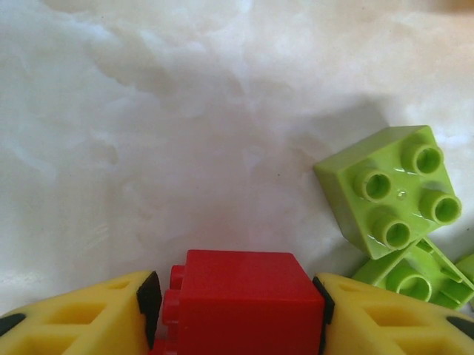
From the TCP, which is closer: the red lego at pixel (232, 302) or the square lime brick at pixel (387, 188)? the red lego
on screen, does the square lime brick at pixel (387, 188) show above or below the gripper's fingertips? above
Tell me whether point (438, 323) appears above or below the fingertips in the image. below
